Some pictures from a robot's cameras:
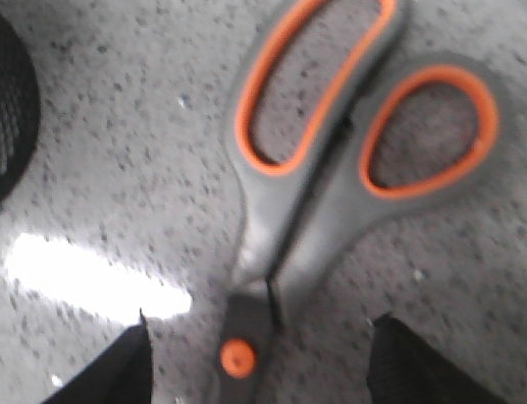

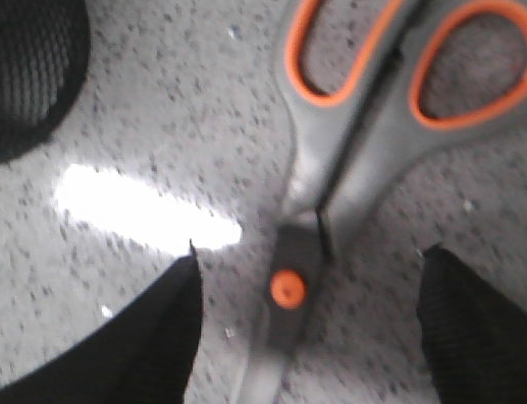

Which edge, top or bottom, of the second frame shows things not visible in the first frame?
bottom
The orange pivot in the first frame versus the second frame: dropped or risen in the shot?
dropped
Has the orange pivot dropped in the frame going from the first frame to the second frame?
no
